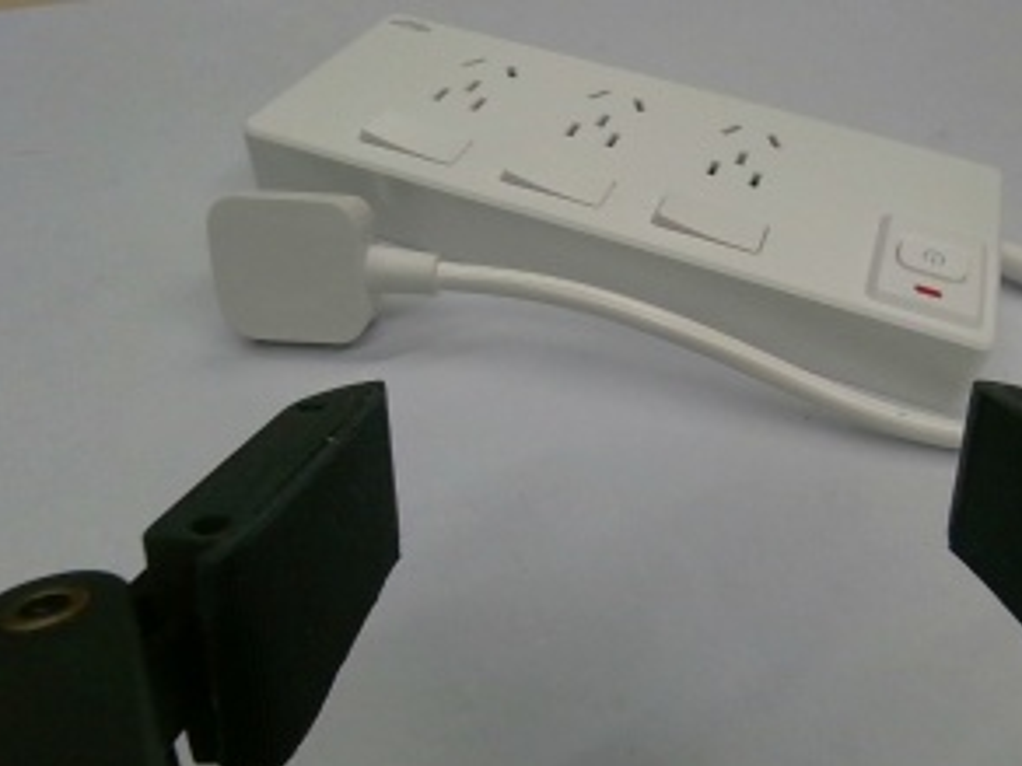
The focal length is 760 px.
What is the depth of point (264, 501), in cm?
7.4
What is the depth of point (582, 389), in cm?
19.5
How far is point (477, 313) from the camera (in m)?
0.209
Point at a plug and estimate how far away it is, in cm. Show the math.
Pixel: (299, 260)
Edges: (215, 269), (435, 269)
Apparent span = 435 - 215 = 220 px
Actual span ≈ 5.2 cm
Depth = focal length × actual span / apparent span = 760 × 5.2 / 220 = 18.0 cm
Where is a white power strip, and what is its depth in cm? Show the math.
Pixel: (789, 229)
Edges: (275, 101), (991, 296)
Apparent span = √((991 - 275)² + (296 - 101)²) = 742 px
Actual span ≈ 20.8 cm
Depth = focal length × actual span / apparent span = 760 × 20.8 / 742 = 21.3 cm
